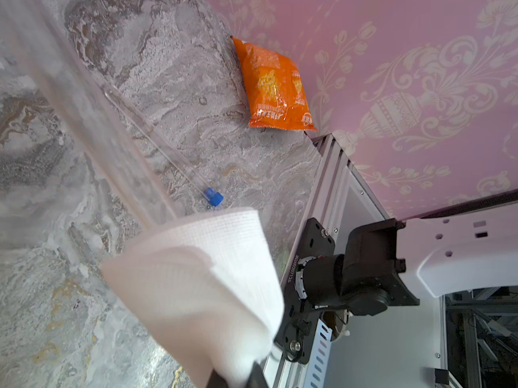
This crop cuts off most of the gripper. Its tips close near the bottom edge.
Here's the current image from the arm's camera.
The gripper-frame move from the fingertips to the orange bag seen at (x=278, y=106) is 6 centimeters right, 6 centimeters up and 36 centimeters forward.
